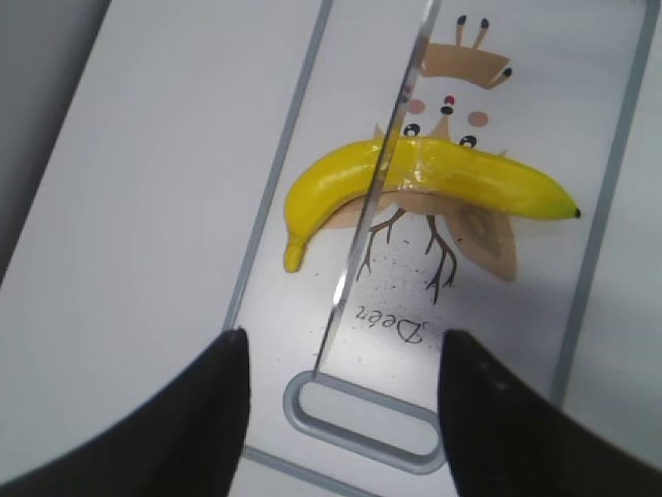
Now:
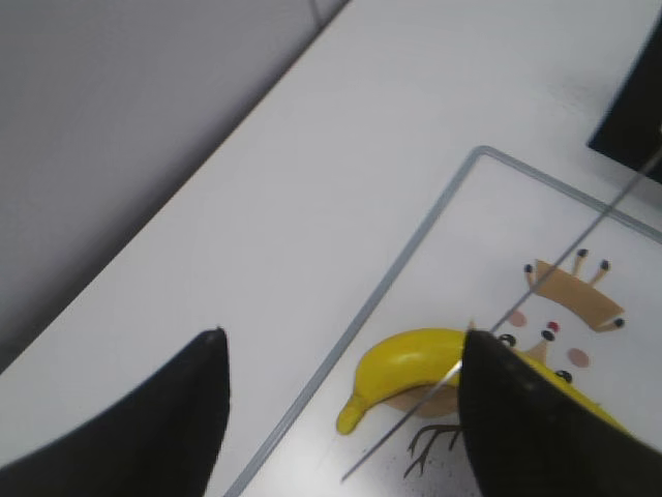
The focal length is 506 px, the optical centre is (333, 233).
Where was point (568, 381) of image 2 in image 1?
[472, 144]
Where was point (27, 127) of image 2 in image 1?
out of view
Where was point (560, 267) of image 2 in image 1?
[443, 42]
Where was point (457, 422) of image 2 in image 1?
[388, 219]
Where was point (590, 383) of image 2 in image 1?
[491, 138]
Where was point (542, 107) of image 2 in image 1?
out of view
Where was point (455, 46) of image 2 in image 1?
out of view
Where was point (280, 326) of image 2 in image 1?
[206, 199]
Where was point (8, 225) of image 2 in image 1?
out of view
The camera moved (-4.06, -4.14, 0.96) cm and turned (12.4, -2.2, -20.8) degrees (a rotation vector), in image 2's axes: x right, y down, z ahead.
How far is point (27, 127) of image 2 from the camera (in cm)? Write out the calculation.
In image 1: out of view, so can't triangulate
Estimated depth ≈ 32.5 cm
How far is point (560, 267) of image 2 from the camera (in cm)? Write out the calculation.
In image 1: (443, 42)
Lens distortion: small
With the camera's turn undone = (443, 42) rotated by (-12.4, 2.2, 20.8) degrees = (497, 208)
Disparity in x = 497 − 560 = -63 px
Pixels from centre = 497 − 333 = 164 px
Depth = (focal length × move right − pixels from centre × move ahead) ÷ disparity = (506 × (-4.06) − 164 × 0.96) ÷ (-63) = (-2054.36 − 157.44) ÷ (-63) = -2211.8 ÷ (-63) = 35.1 cm
